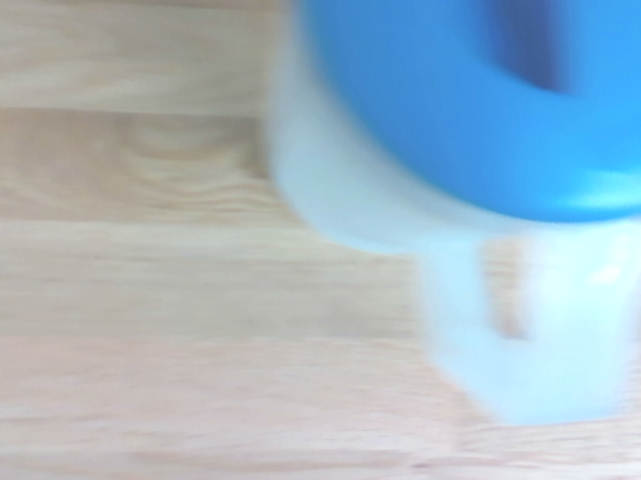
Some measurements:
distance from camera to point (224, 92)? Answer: 43.0 centimetres.
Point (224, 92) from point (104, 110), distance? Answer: 5.5 centimetres.
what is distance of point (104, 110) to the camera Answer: 42.3 centimetres.
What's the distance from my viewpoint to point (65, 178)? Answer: 42.0 centimetres.
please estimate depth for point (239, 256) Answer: 42.8 centimetres.
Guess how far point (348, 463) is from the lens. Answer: 43.1 centimetres.
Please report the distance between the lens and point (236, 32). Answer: 43.1 centimetres.
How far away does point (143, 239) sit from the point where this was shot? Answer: 42.3 centimetres.
